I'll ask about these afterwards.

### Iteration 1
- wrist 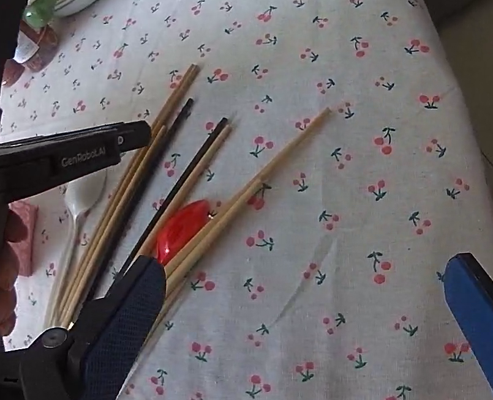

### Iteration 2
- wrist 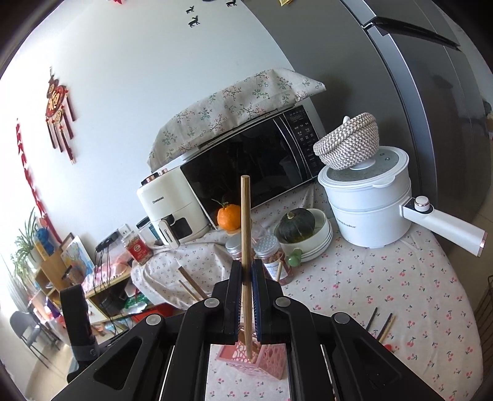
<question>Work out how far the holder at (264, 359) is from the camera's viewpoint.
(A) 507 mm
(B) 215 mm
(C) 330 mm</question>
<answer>(B)</answer>
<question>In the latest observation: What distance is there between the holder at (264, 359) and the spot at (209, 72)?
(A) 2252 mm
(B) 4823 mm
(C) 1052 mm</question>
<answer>(C)</answer>
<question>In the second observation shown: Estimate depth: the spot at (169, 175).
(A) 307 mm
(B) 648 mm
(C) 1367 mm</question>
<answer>(B)</answer>
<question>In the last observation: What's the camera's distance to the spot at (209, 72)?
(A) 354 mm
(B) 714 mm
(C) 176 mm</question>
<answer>(B)</answer>
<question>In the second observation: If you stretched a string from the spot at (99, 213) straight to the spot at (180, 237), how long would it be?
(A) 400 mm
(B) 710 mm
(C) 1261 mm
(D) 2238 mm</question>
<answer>(B)</answer>
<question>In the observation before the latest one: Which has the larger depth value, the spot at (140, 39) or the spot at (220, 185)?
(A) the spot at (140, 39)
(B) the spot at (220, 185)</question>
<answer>(A)</answer>
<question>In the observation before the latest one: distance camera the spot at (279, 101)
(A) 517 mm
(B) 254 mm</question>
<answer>(B)</answer>
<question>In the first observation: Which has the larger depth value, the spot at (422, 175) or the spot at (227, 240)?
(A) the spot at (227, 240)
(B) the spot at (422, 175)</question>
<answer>(A)</answer>
